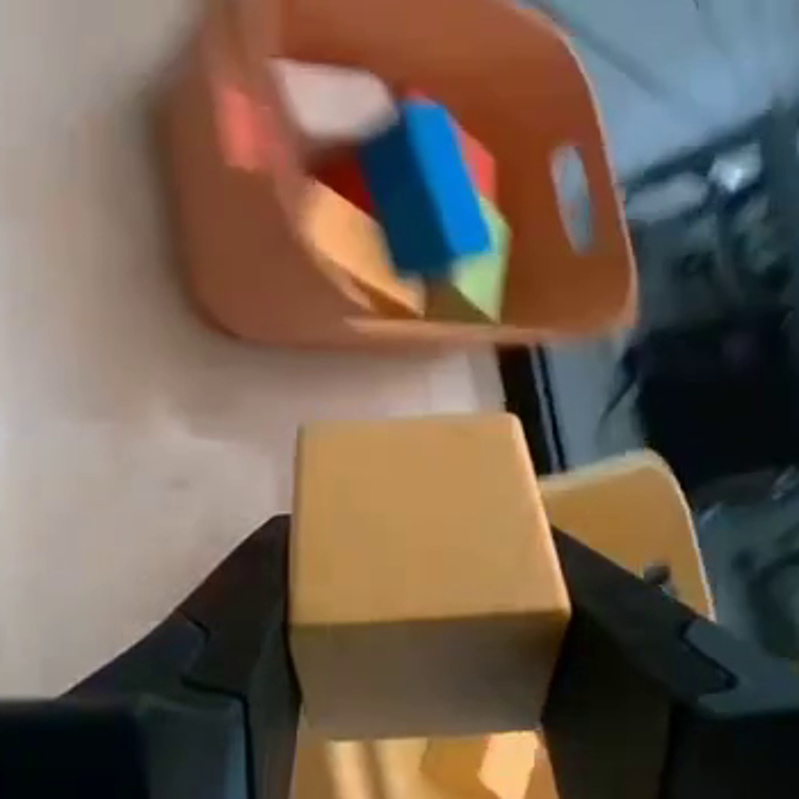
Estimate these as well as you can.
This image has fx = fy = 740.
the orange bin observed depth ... 329 millimetres
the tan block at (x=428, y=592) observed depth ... 80 millimetres
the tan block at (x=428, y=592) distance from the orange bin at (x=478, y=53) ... 312 millimetres
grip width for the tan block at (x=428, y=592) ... 30 millimetres
